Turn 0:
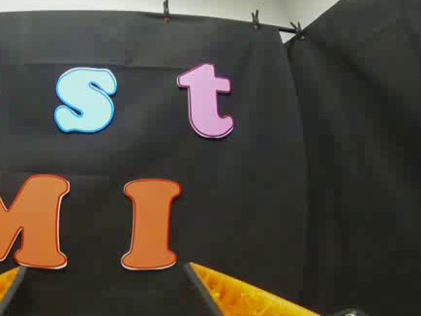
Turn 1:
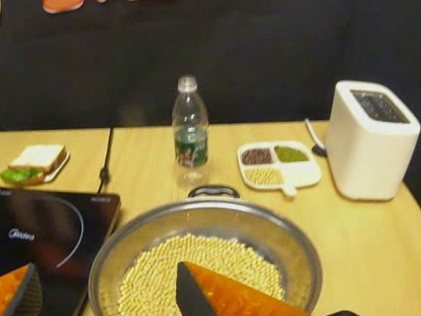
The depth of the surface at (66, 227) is 40 cm.
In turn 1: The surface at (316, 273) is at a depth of 35 cm.
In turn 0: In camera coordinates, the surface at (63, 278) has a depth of 71 cm.
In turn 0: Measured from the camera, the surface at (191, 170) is 93 cm away.
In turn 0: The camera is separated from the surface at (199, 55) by 105 cm.
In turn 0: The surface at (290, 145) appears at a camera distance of 108 cm.
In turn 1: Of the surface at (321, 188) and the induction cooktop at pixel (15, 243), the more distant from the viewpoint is the surface at (321, 188).
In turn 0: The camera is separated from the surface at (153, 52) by 99 cm.
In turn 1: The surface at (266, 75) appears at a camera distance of 81 cm.
